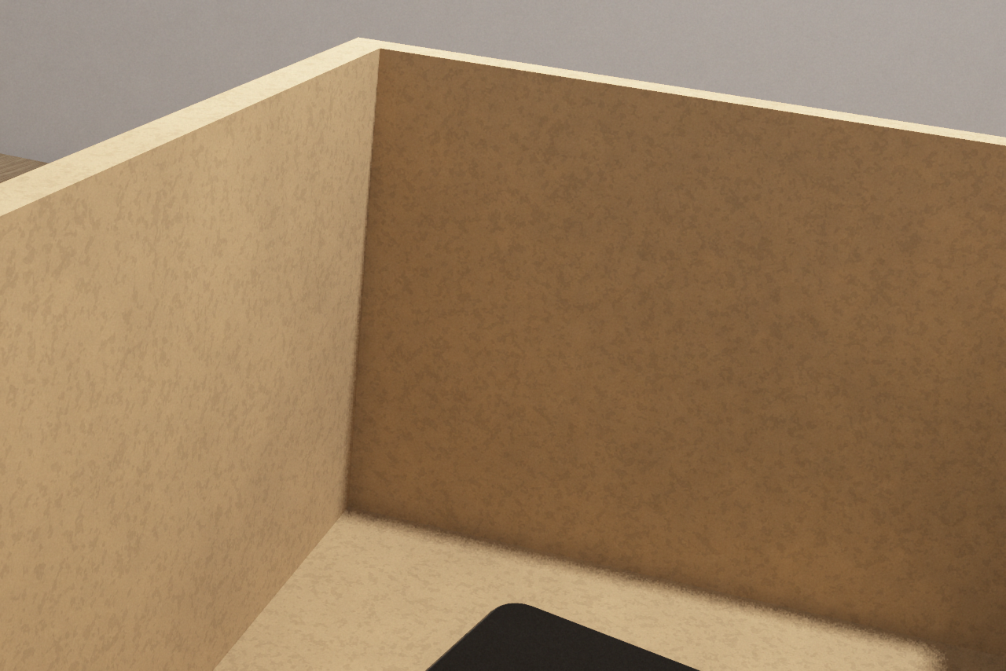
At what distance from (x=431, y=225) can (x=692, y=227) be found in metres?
0.087

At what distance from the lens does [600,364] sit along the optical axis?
47.7 centimetres

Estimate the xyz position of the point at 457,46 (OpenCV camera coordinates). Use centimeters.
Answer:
(-11.2, -70.2, 349.6)

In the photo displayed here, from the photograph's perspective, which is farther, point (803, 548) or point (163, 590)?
point (803, 548)

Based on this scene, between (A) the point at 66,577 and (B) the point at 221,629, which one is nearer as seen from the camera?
(A) the point at 66,577

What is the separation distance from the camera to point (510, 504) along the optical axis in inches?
19.84

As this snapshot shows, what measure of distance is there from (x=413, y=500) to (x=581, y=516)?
0.062m

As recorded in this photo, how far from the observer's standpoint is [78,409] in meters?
0.316

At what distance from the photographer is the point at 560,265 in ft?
1.539

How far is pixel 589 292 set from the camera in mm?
470

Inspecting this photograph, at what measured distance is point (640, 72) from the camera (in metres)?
3.377

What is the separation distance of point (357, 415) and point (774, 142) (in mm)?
175

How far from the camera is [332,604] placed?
462 mm

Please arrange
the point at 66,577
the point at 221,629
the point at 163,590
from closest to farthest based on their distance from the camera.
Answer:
the point at 66,577, the point at 163,590, the point at 221,629

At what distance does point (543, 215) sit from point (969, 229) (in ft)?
0.431

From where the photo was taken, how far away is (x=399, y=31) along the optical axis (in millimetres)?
3529

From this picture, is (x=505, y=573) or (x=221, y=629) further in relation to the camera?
(x=505, y=573)

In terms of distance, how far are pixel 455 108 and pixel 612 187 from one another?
57 mm

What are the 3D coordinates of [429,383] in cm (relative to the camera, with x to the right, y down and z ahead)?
(-2.5, 1.7, 49.7)

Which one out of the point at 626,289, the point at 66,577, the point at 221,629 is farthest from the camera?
the point at 626,289

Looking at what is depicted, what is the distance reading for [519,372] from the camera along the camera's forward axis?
0.486 m

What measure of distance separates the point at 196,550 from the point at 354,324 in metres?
0.118

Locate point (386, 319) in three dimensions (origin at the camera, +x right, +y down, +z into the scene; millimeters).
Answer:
(-40, -6, 493)
